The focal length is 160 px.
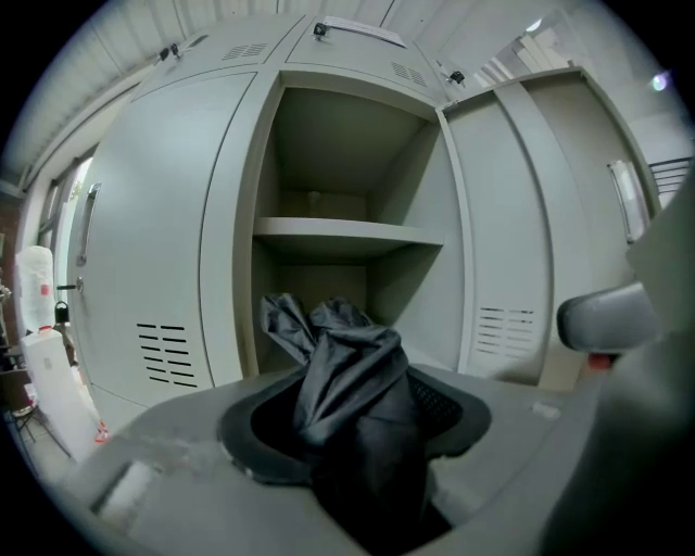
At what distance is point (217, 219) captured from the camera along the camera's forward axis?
0.105m

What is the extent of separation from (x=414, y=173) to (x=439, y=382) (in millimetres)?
346

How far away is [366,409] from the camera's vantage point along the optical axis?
0.257 ft

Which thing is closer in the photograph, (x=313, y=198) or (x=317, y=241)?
(x=317, y=241)

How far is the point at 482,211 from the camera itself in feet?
0.538

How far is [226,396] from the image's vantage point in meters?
0.055

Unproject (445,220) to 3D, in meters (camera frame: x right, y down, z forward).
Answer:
(0.145, -0.089, 0.221)

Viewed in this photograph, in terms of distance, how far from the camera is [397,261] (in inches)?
14.11

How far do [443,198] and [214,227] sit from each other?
28.9 centimetres

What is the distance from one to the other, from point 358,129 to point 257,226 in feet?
0.848

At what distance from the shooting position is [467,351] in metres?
0.171

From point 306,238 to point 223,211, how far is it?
0.309 feet

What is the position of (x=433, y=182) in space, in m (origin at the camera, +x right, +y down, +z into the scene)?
(0.139, -0.162, 0.234)

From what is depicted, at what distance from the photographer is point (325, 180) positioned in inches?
16.74

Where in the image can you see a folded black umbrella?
(345, 369)

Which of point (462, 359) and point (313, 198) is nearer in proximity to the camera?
point (462, 359)

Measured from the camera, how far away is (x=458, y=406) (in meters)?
0.053

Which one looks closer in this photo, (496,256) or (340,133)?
(496,256)
